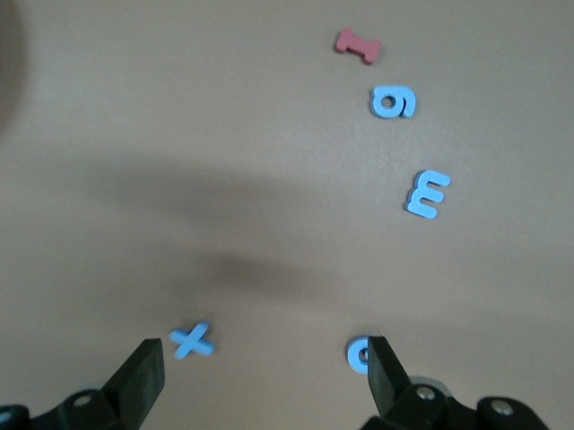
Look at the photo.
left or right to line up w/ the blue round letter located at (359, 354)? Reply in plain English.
Pretty sure it's right.
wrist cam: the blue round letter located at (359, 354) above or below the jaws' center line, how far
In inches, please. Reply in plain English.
Around 3.0 inches down, I think.
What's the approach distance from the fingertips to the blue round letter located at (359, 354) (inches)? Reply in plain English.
Around 5.1 inches to go.
